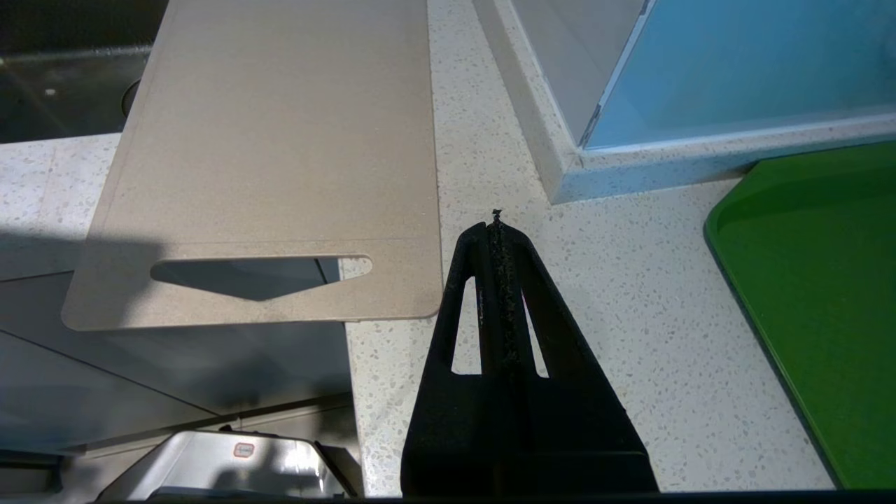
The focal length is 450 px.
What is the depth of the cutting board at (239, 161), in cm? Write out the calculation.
True size: about 26.0 cm
Edges: (110, 166), (435, 154)
Size in pixels = sqrt((435 - 110)^2 + (166 - 154)^2) = 325 px
Depth = focal length * true size / size in pixels = 450 * 26.0 / 325 = 36.0 cm
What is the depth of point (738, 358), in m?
0.32
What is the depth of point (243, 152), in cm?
36.9
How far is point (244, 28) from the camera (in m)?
0.44
